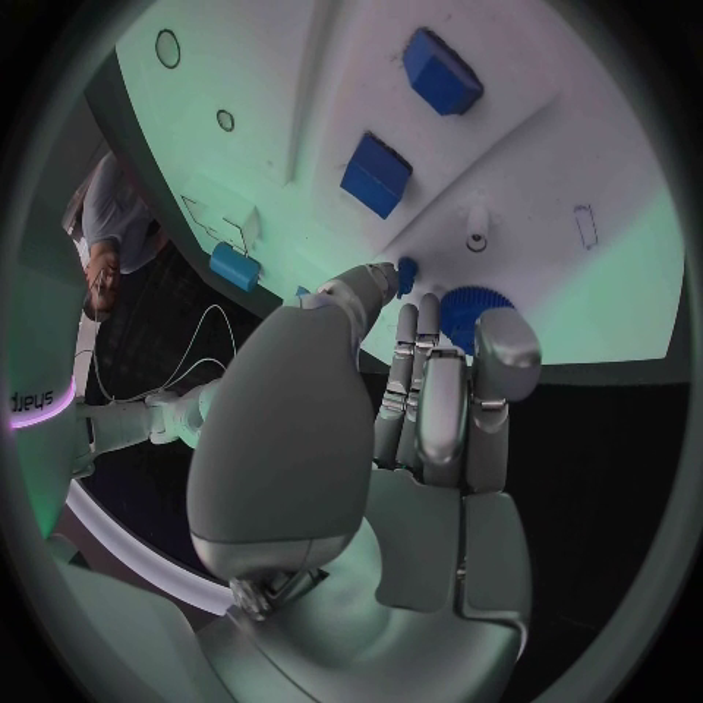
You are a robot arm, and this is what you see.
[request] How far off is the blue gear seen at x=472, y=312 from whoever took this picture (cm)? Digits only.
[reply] 10.9
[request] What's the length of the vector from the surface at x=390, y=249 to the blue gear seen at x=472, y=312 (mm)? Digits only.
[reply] 60
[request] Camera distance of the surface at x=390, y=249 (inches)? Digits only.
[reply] 4.7
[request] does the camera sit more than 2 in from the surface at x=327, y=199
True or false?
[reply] true
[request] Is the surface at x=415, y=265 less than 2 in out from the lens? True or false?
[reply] false
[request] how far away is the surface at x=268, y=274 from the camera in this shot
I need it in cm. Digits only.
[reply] 24.1
